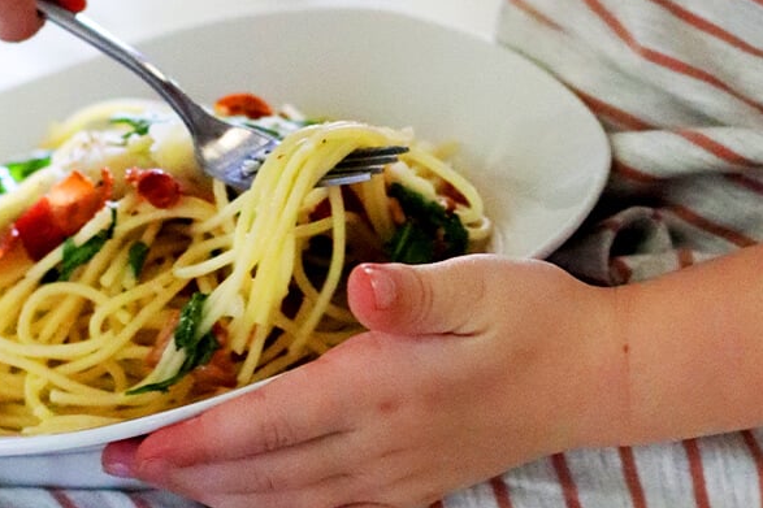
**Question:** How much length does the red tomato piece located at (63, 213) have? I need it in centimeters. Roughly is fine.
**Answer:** 3cm

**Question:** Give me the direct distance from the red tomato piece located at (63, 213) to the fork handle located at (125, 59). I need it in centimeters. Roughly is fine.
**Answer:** 5cm

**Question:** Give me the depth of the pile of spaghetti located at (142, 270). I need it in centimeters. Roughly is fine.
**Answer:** 51cm

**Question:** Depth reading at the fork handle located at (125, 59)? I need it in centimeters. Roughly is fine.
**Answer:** 53cm

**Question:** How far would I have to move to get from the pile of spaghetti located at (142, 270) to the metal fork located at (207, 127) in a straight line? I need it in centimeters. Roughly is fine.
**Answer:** 5cm

